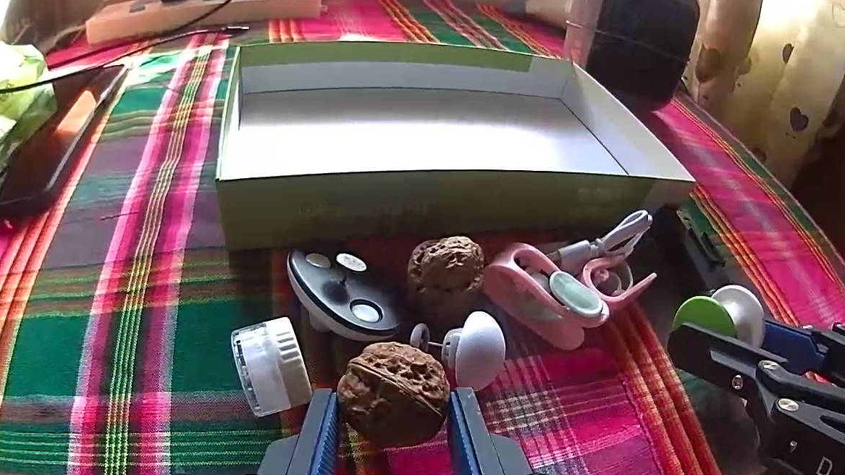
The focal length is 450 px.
If I put my fingers on the right side of the white knob at pixel column 476, row 346, from the camera's view, are they between the white knob at pixel column 476, row 346 and the phone at pixel column 37, row 150? No
Imagine showing someone this image flipped left-to-right; which object would they see farther left, the white cap at pixel column 271, row 363 or the phone at pixel column 37, row 150? The white cap
Compared with the phone at pixel column 37, row 150, does the white cap at pixel column 271, row 363 have more room between it and the photo's bottom edge? No
If the white cap at pixel column 271, row 363 were shoved to the left across the picture, would it head toward the middle or the edge? The edge
Is the claim 'the white knob at pixel column 476, row 346 is nearer the camera than the phone at pixel column 37, row 150' false? No
